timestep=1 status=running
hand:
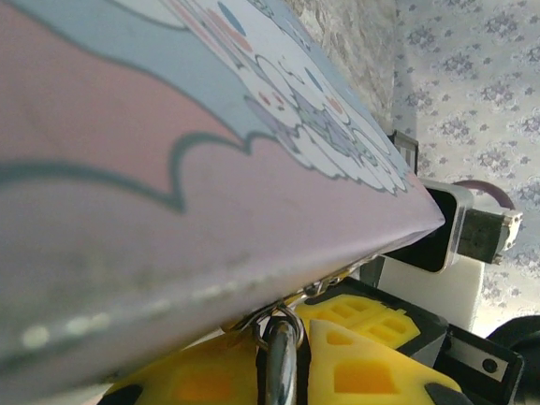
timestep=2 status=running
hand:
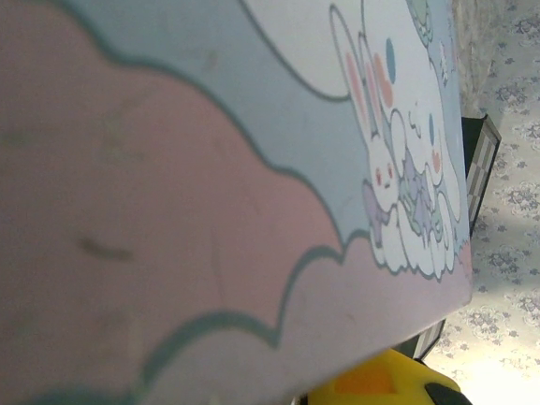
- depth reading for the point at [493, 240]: 64.5 cm
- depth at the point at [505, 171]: 63.9 cm
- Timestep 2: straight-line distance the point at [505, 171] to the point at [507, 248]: 13.7 cm
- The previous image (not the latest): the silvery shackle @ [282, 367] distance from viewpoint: 6.1 cm
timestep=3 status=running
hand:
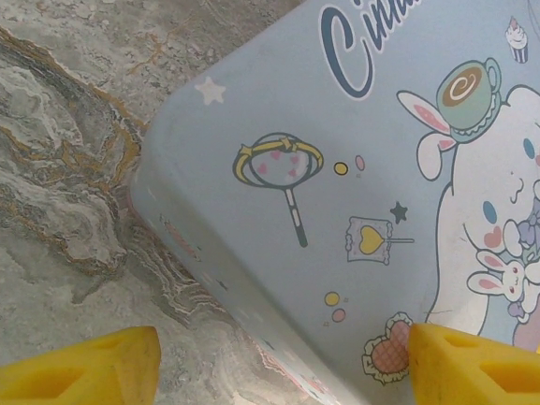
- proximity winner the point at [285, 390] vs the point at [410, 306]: the point at [410, 306]
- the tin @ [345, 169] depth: 9.1 cm
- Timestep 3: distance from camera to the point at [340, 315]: 8.6 cm
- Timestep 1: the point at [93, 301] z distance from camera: 4.3 cm
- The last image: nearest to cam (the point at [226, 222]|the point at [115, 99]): the point at [226, 222]
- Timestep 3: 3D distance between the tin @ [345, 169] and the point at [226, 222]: 3.3 cm
